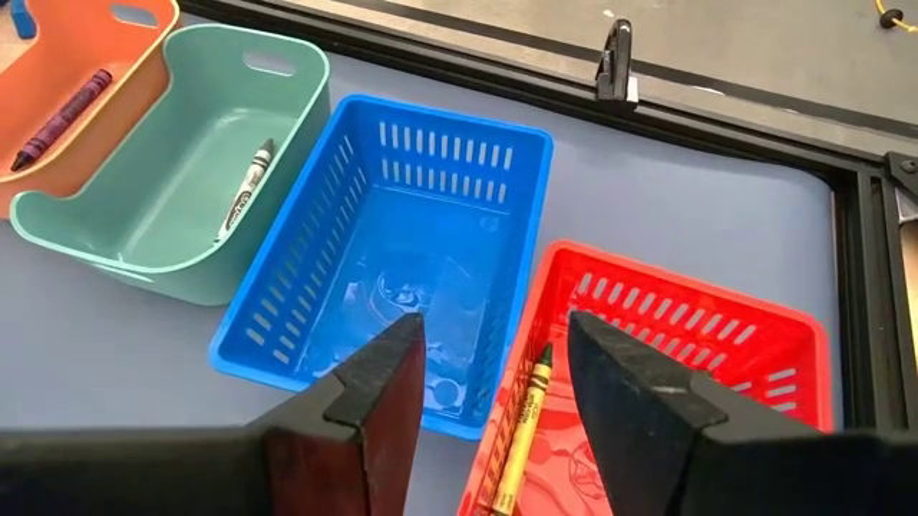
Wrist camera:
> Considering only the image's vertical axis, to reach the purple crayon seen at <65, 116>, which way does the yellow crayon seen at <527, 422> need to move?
up
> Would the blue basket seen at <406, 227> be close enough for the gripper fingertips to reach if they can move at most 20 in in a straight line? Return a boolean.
true
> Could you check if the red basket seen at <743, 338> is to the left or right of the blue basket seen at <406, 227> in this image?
right
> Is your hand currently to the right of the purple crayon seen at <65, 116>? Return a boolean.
true
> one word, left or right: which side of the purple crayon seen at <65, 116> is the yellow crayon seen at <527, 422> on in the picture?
right
